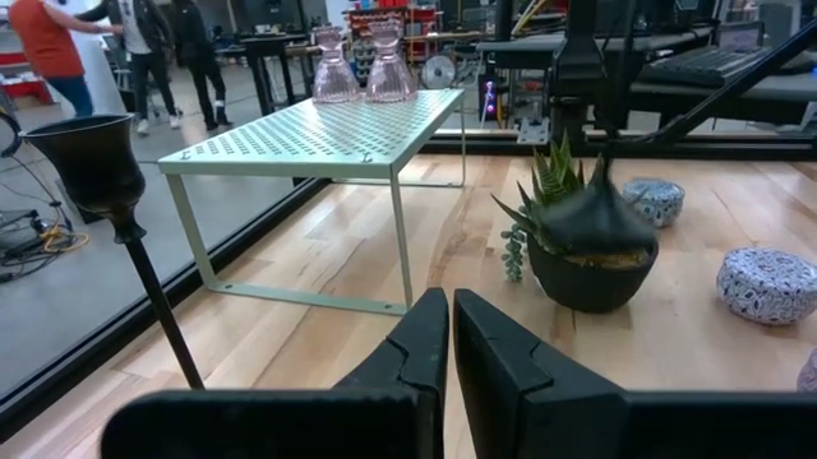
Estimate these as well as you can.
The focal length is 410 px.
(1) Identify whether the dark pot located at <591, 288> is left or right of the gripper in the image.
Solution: Right.
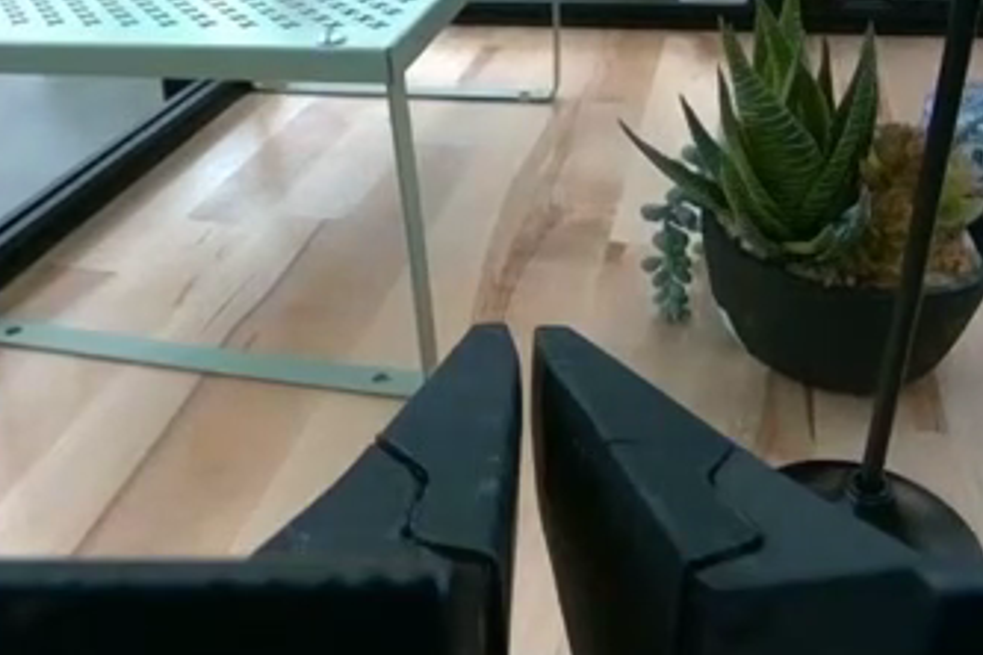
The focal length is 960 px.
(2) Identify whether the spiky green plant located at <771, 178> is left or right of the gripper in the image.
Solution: Right.
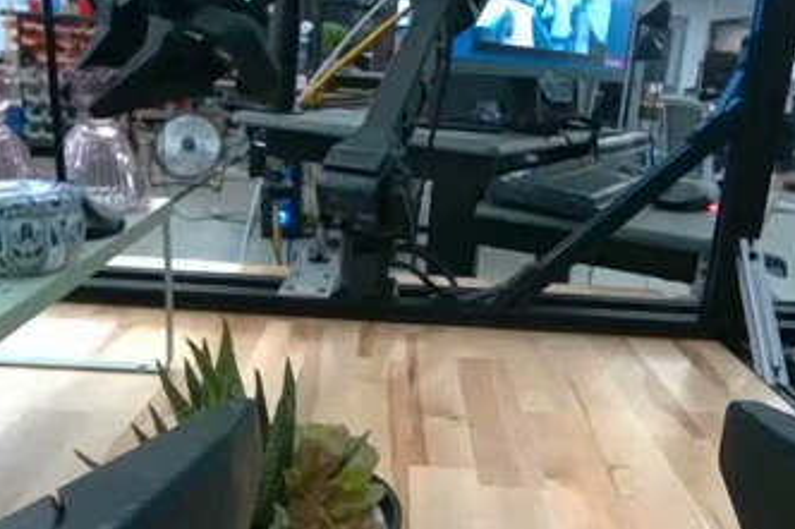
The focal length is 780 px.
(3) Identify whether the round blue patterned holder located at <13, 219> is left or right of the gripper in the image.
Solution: Left.
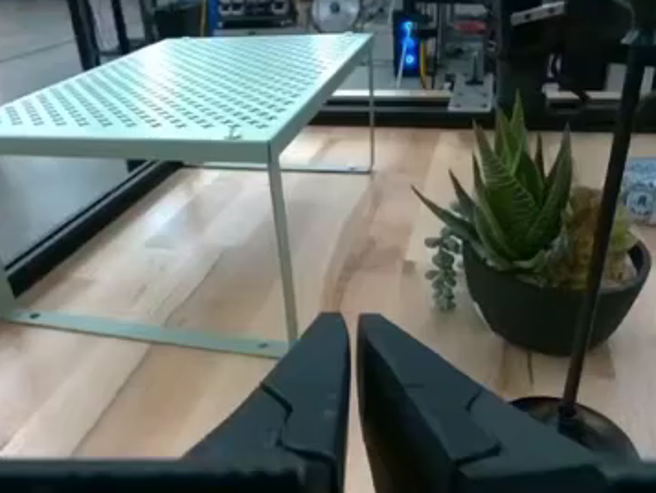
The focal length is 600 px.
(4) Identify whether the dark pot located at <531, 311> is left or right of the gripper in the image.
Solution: Right.
